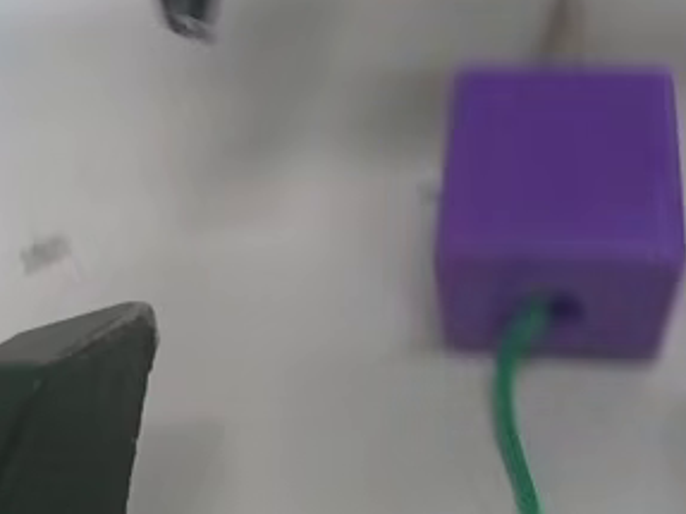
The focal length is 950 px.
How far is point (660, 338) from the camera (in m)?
0.12
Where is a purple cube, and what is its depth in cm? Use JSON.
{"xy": [560, 182], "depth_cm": 11.0}
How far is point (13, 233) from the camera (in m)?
0.15
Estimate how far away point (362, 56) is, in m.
0.16
